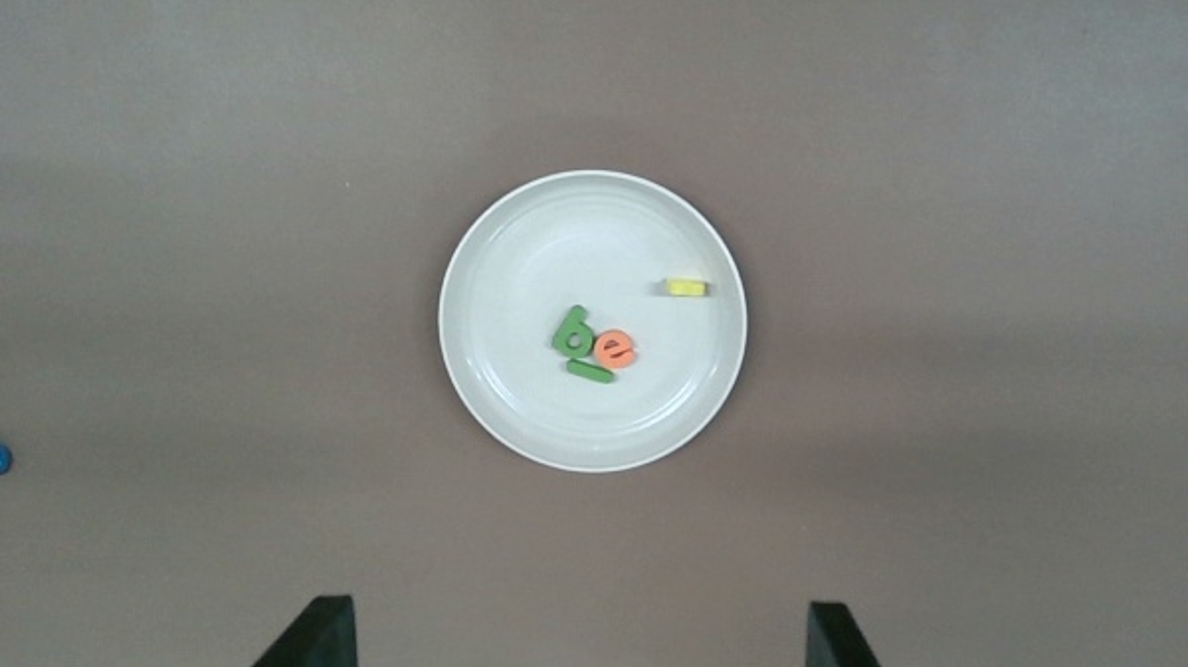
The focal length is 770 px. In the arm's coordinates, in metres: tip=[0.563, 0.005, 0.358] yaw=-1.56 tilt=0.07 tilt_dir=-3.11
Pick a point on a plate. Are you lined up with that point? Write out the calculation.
Plate: at (596, 242)
Where the gripper would land: (616, 329)
Gap right in the image ≈ -0.011 m
Gap up in the image ≈ 0.057 m
Image right, in the arm's axes = (cos(yaw), sin(yaw)) = (cos(-1.56), sin(-1.56)) = (0.011, -1.000)
Image up, in the arm's axes = (-sin(yaw), cos(yaw)) = (1.000, 0.011)
Move = gap right × image right + gap up × image up = -0.011 × (0.011, -1.000) + 0.057 × (1.000, 0.011) = (0.057, 0.012) m
Target = tip + move = (0.563, 0.005) + (0.057, 0.012) = (0.620, 0.017) m
Distance to move = √(0.057² + 0.012²) = 0.058 m
Lined up (within 0.02 m)? 0.058 ≥ 0.02, so no
